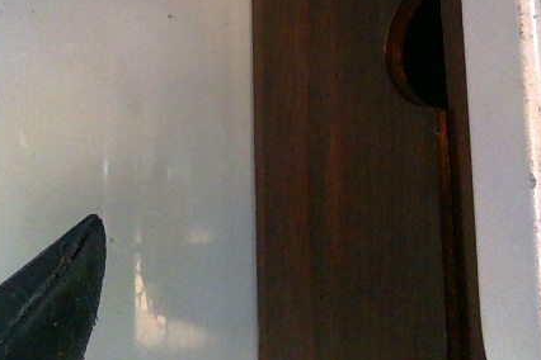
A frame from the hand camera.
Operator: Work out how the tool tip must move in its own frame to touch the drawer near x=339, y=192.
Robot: right by 1.7 cm, down by 4.4 cm, forward by 6.9 cm
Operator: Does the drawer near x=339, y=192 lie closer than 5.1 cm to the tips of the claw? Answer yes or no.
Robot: no
